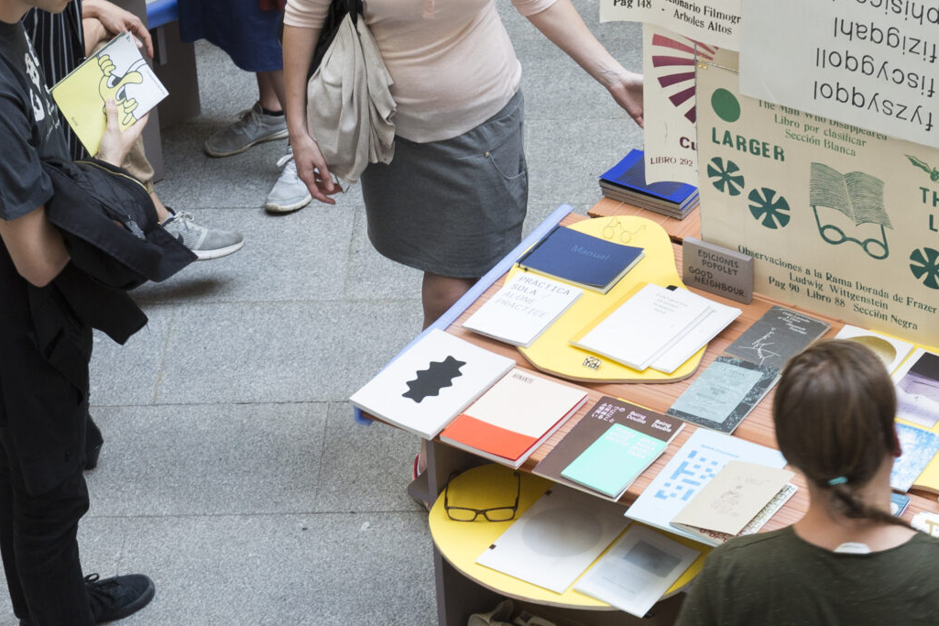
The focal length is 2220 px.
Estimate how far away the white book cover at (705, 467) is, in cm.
376.8
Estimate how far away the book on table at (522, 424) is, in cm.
391.6
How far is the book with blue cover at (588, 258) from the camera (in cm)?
428.9
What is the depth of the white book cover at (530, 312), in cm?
416.4
